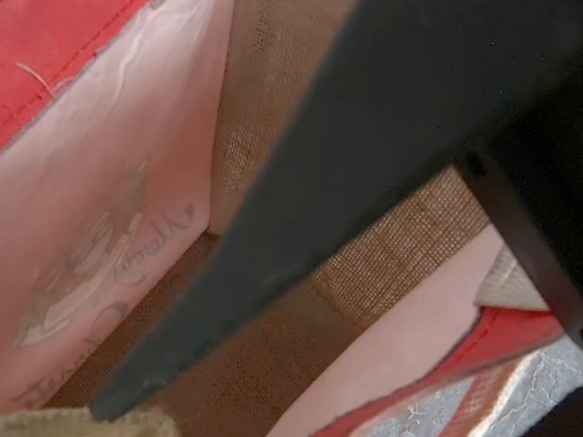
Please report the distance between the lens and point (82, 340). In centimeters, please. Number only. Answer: 26.5
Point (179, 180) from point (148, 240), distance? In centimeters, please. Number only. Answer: 3.8
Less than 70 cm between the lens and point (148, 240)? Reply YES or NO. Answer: YES
